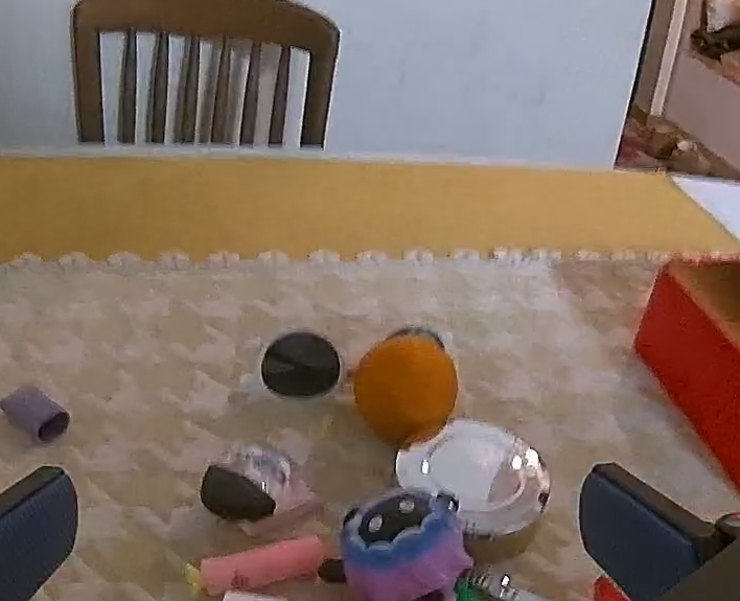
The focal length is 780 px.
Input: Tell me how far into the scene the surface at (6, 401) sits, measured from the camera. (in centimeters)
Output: Maybe 37.6 cm.
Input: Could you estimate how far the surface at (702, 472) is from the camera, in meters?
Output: Somewhere near 0.412 m.
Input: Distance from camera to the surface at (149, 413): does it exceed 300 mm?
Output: yes
